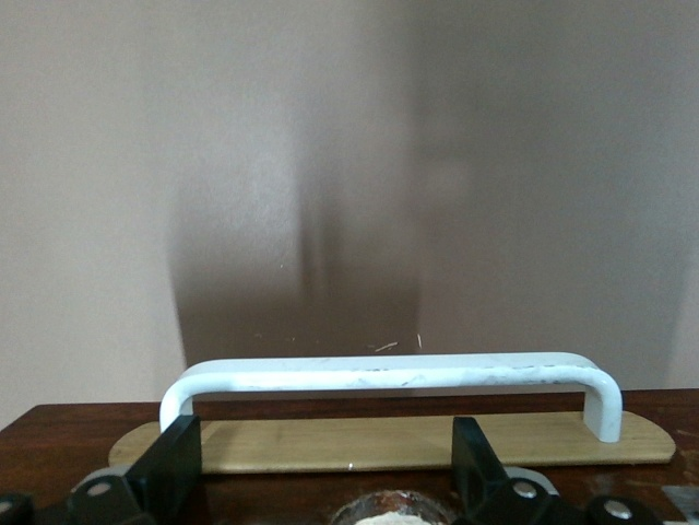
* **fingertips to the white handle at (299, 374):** 3 cm
